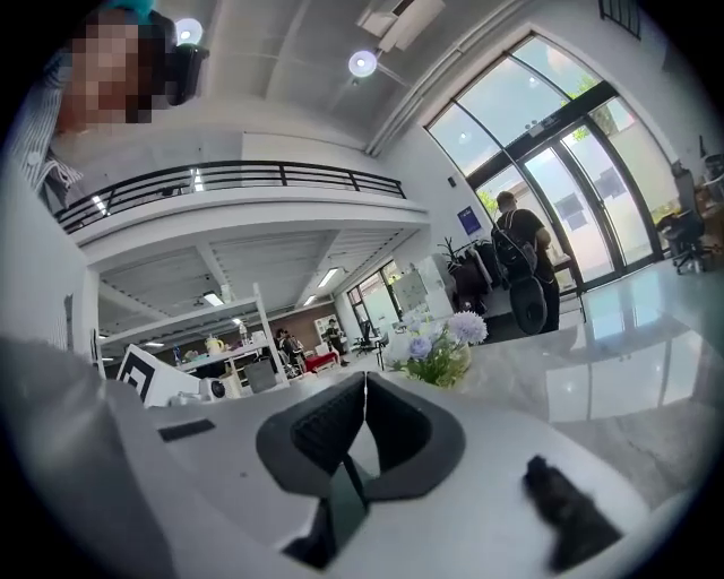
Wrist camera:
What's the additional depth of the spot at pixel [382, 284] compared with the spot at pixel [454, 158]? I need it in feet. Format: JSON
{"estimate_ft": 7.8}
what depth is the spot at pixel [369, 308] at
I need it in feet. Format: JSON
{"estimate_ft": 18.5}
What distance is the spot at pixel [229, 277] from the camera at? I need it in feet. Format: JSON
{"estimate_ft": 9.3}
how far away is the spot at pixel [328, 288] from the camera in this shot
I need it in feet. Format: JSON
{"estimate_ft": 17.4}
Camera distance of the spot at pixel [420, 226]? I need it in feet. Format: JSON
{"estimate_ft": 11.3}
Distance, the spot at pixel [382, 241] to the spot at pixel [229, 277]? I need it in feet. Format: JSON
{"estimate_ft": 11.8}
The spot at pixel [454, 158] to the spot at pixel [369, 308], how far? I need it in feet. Format: JSON
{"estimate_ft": 15.5}
